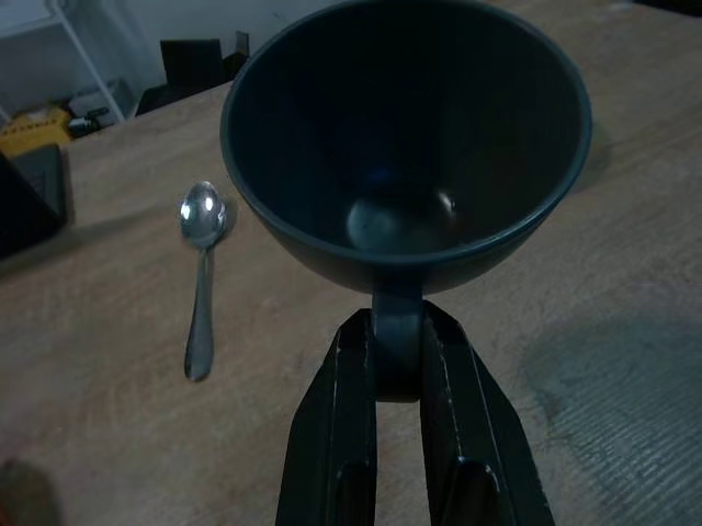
Depth difference? the point at [606, 429] vs. the dark bowl @ [406, 143]. In mm, please. The camera's distance to the point at [606, 429] is greater than its distance to the dark bowl @ [406, 143] by 56 mm.
Estimate the camera's range to the point at [498, 81]. In mm, please. From the viewpoint of this photo, the point at [498, 81] is 122 mm away.
Which of these is closer to the viewer: the point at [241, 393] or the point at [516, 21]? Checking the point at [241, 393] against the point at [516, 21], the one with less depth is the point at [516, 21].
Could you estimate how far the point at [242, 116] is from the camera (mm)? The depth at the point at [242, 116] is 113 mm.
The point at [330, 357] and the point at [525, 39]: which one is nearer to the camera? Between the point at [330, 357] and the point at [525, 39], the lens is nearest to the point at [330, 357].
Give the 3D distance separating the dark bowl @ [406, 143] and the point at [330, 357]. In mm, please. Going straight from the dark bowl @ [406, 143] to the point at [330, 357] covers 90 mm.
Give an estimate of the distance between the point at [498, 81] and the point at [606, 429]. In mm, please. The point at [498, 81] and the point at [606, 429] are 172 mm apart.
